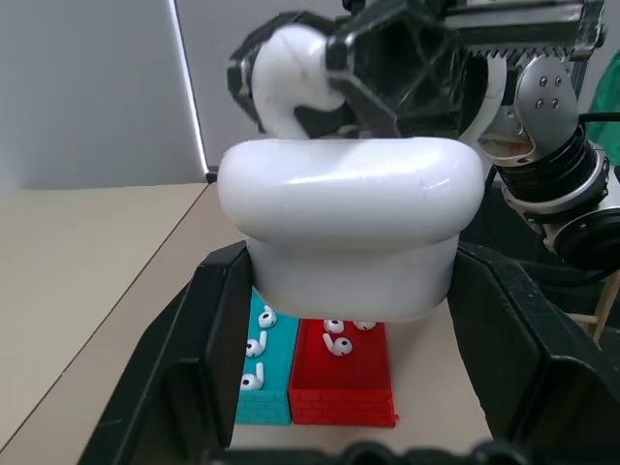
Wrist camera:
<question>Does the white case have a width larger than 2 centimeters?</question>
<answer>yes</answer>
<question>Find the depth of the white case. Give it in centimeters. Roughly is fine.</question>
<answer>7 centimeters</answer>
